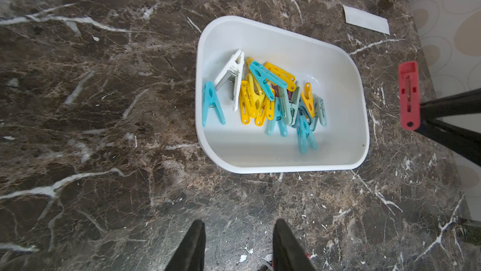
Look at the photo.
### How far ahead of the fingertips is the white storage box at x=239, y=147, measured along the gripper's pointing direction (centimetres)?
Around 15.1 centimeters

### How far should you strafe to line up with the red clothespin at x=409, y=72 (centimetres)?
Right 15.2 centimeters

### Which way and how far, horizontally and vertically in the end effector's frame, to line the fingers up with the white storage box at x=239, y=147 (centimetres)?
Right 0.3 centimeters, down 5.2 centimeters

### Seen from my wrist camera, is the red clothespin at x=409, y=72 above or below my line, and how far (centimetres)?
Up 5.2 centimeters

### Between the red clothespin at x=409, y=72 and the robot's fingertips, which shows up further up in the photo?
The red clothespin at x=409, y=72

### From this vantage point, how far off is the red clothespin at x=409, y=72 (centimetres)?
Around 16.5 centimeters

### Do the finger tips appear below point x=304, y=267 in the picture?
No

